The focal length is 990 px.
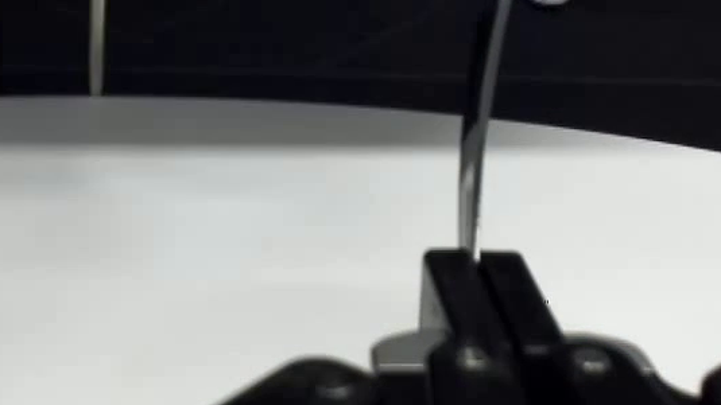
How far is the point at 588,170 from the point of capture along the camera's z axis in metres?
0.357

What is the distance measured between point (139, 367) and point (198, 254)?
0.137 feet

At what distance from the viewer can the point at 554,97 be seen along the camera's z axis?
147.3cm

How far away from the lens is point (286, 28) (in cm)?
139.6

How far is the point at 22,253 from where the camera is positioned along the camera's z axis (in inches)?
11.14

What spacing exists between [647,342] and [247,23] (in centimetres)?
113.0

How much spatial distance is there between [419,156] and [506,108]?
1118mm

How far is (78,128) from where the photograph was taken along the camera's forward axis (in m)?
0.313

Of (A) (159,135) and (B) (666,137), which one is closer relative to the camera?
(A) (159,135)

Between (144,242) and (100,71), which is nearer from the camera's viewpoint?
(144,242)

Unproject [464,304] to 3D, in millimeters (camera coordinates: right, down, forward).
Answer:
(15, 15, 148)

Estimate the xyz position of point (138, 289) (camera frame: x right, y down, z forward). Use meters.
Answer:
(-0.066, 0.026, 0.286)

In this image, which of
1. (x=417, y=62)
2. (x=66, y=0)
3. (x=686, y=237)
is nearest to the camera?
(x=686, y=237)

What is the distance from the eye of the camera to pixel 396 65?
4.632 ft

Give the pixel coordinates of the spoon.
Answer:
[477, 143]

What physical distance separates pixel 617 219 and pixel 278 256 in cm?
12.2

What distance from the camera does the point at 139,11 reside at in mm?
1341

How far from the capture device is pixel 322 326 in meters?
0.295
